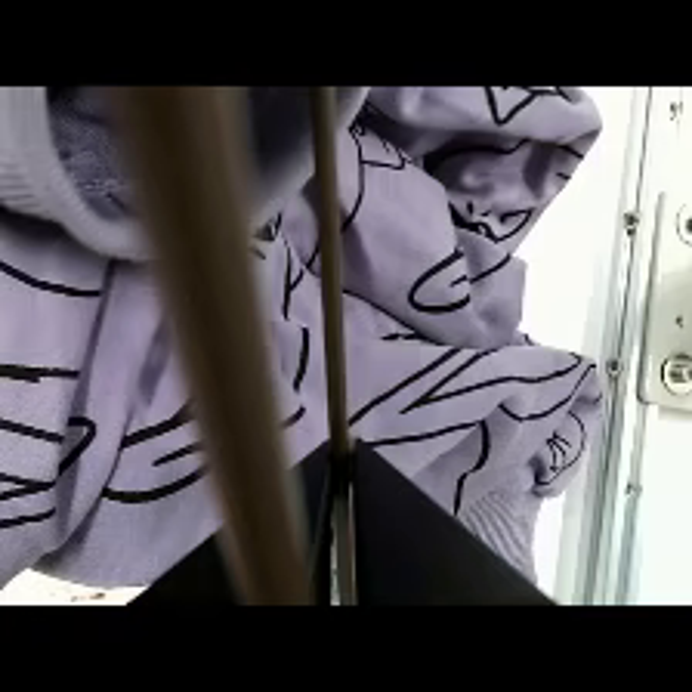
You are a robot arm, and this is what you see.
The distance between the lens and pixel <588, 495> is 32.5 cm.
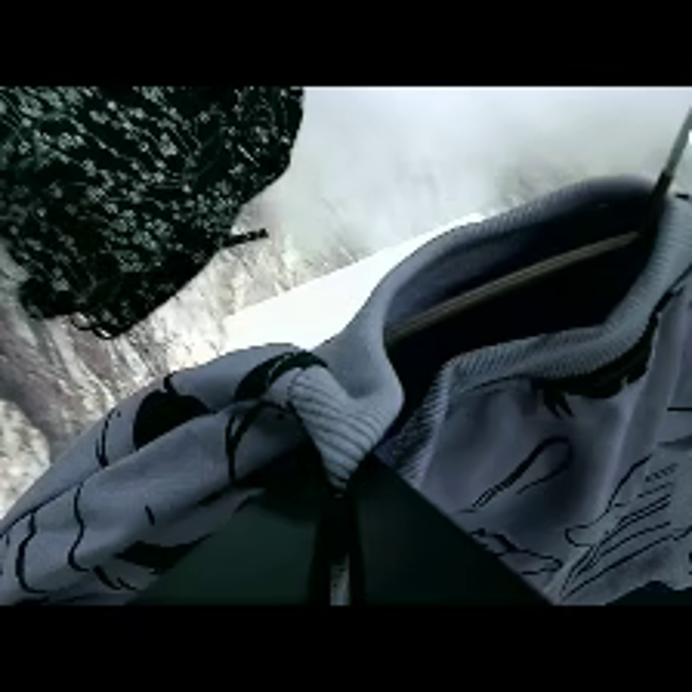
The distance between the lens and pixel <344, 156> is 67.4 cm.
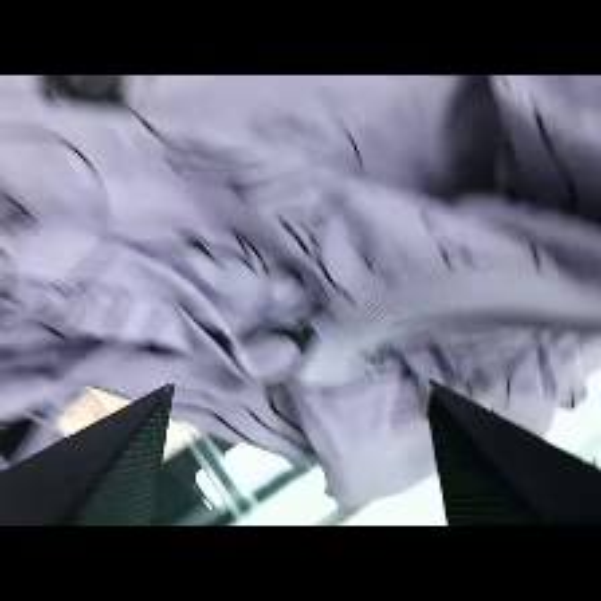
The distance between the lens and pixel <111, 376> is 32.7 cm.
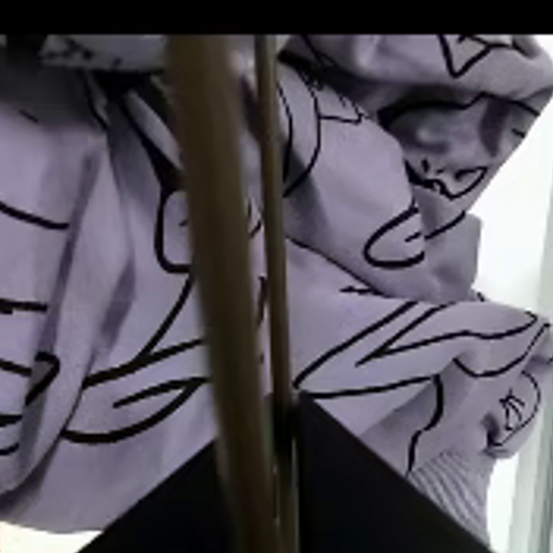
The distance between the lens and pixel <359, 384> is 20.1 cm.
